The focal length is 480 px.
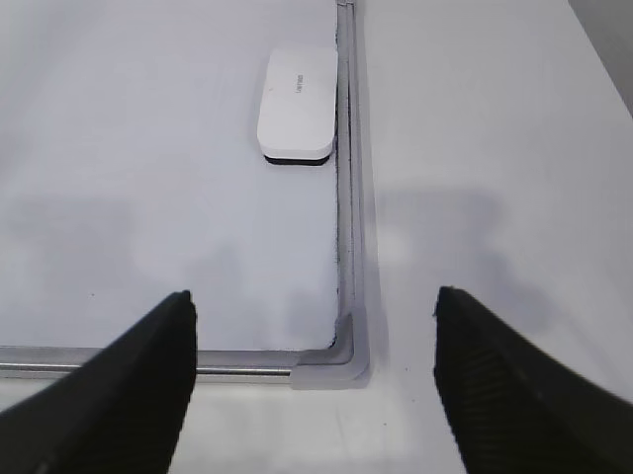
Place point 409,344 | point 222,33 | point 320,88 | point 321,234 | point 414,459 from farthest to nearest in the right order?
point 222,33 → point 320,88 → point 321,234 → point 409,344 → point 414,459

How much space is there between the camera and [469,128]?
419 millimetres

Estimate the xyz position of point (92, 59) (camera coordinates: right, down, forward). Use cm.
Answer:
(-21.7, -15.3, 47.0)

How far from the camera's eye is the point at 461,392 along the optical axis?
0.102m

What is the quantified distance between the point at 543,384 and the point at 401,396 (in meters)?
0.224

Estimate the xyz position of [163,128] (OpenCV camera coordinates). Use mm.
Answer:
(-132, -77, 414)

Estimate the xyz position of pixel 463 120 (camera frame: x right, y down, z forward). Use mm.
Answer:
(126, -86, 425)

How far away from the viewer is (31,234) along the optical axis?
0.346m

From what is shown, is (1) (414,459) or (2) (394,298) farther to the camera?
(2) (394,298)

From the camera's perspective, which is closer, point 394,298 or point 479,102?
point 394,298

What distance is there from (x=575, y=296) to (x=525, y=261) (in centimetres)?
3.8

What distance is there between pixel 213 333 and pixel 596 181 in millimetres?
314

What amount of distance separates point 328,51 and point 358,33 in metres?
0.085

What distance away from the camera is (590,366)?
0.976 ft

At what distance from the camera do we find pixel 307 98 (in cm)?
40.1

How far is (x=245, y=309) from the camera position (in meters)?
0.314

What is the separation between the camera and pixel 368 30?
0.506m

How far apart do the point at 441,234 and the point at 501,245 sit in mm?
43

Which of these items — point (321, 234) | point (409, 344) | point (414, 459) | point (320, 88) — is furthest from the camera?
point (320, 88)

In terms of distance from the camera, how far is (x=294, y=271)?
332 mm

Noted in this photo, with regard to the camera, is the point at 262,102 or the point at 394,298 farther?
the point at 262,102

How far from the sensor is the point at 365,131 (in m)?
0.415

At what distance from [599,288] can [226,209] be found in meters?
0.266
